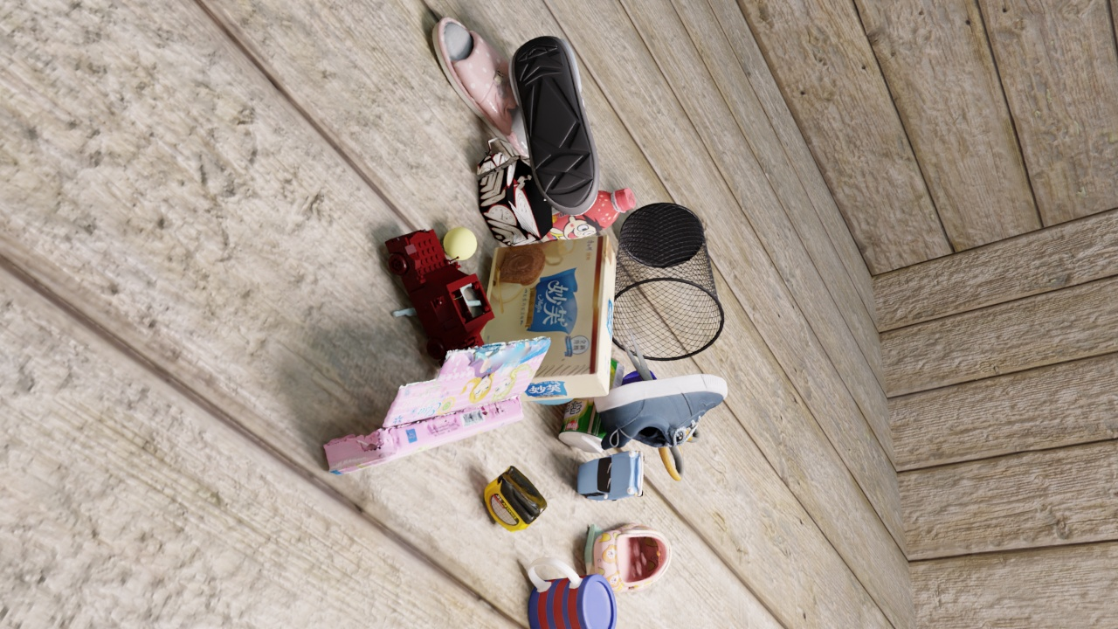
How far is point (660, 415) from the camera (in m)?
1.019
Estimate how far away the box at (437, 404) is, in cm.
79.6
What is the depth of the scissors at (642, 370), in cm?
116.0
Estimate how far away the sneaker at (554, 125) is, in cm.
112.5
